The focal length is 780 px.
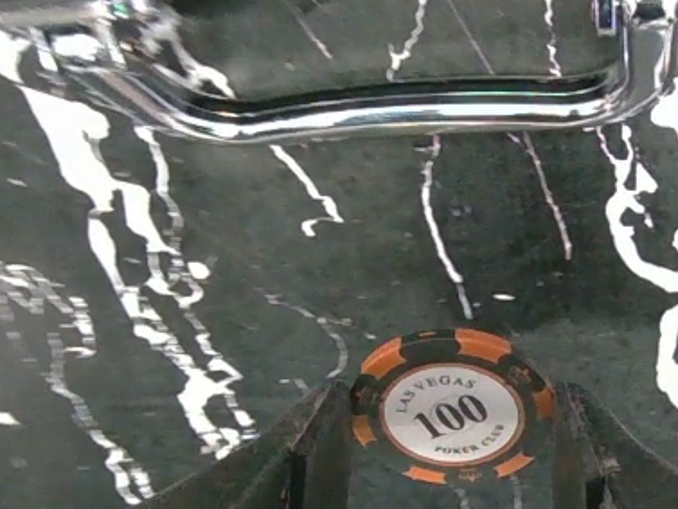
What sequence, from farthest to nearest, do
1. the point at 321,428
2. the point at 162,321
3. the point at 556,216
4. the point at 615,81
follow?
the point at 162,321
the point at 556,216
the point at 615,81
the point at 321,428

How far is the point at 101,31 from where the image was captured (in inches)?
6.00

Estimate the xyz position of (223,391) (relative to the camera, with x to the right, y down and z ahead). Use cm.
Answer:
(-3.1, 3.9, 22.8)

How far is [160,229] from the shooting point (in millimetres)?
210

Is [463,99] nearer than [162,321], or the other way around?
[463,99]

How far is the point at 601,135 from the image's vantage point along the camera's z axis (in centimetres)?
15.8

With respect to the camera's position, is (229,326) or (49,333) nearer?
(229,326)

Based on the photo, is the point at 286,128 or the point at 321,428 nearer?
the point at 321,428

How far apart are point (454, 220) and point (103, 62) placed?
0.08 m

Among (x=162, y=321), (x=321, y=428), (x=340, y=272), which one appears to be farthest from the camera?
(x=162, y=321)

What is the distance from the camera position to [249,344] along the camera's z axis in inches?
8.54

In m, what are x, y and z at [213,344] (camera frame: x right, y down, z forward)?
(-0.033, 0.025, 0.221)

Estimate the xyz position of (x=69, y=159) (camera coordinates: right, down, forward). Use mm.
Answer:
(-65, -23, 210)

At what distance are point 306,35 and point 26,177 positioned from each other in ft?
0.29

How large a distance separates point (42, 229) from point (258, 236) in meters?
0.06

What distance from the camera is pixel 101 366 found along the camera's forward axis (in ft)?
0.79

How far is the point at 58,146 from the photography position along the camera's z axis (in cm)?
20.9

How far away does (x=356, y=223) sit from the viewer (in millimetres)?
189

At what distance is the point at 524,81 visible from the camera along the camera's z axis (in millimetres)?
155

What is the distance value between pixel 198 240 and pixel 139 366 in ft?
0.16

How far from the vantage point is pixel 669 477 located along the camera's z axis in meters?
0.09

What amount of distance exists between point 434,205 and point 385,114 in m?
0.03
